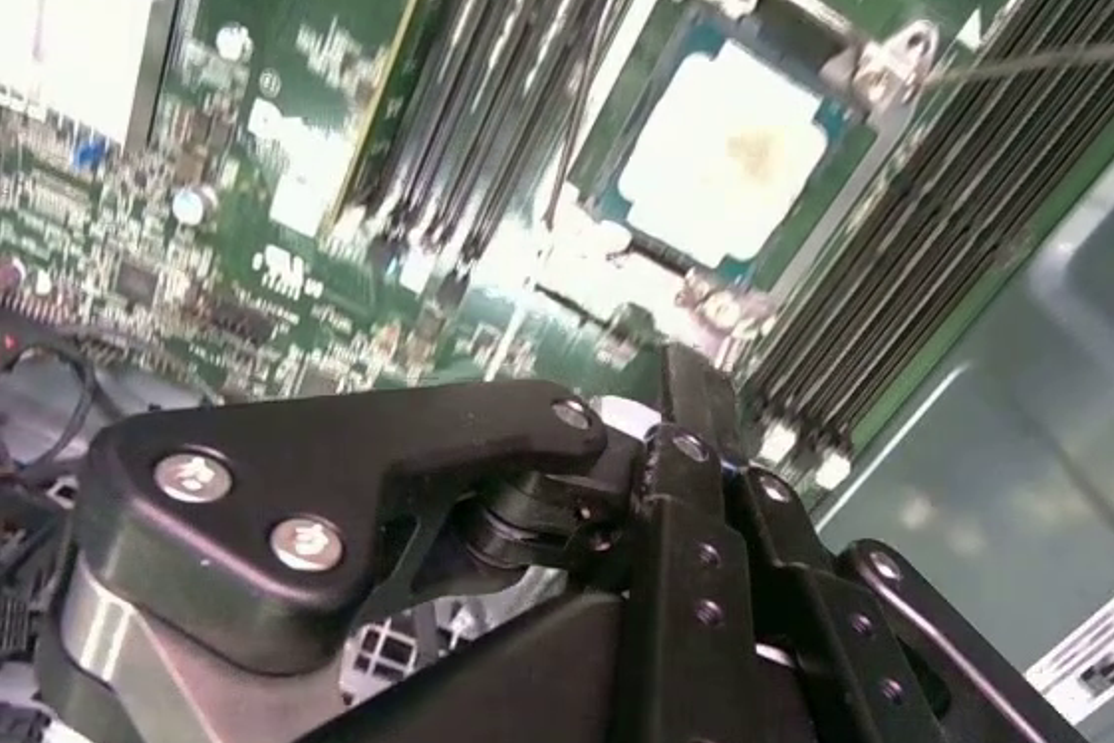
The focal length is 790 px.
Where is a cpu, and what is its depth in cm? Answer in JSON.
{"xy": [725, 155], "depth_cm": 20.3}
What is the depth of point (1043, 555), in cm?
17.6
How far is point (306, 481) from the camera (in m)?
0.079
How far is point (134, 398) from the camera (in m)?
0.269
